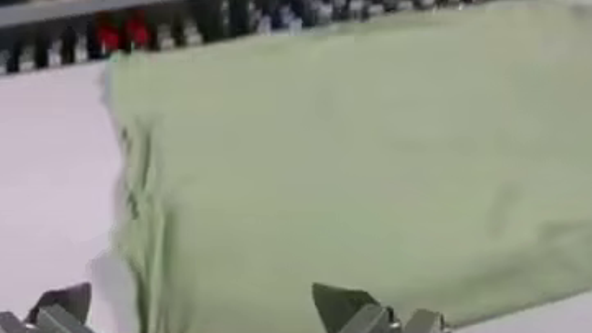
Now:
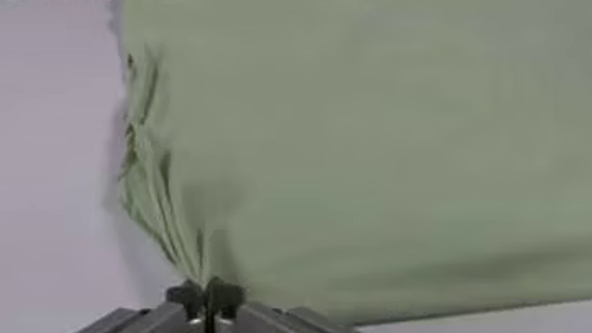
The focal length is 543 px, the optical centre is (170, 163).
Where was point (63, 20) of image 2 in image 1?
[61, 94]
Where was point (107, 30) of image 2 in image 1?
[100, 104]
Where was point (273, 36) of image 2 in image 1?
[244, 98]
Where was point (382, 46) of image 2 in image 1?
[342, 101]
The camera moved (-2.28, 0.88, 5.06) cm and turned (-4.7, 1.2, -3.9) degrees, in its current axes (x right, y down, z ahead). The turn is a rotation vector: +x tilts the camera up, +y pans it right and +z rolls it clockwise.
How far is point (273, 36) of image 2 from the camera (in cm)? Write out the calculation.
Match in image 1: (244, 98)
Lens distortion: small
Without the rotation = (244, 98) rotated by (4.7, -1.2, 3.9) degrees = (239, 57)
Parallax in x = 239 - 273 = -34 px
Pixels from centre = 239 - 170 = 69 px
Depth = (focal length * move right - pixels from centre * move ahead) / parallax = (543 * (-2.28) - 69 * 5.06) / (-34) = (-1238.04 - 349.14) / (-34) = -1587.18 / (-34) = 46.7 cm
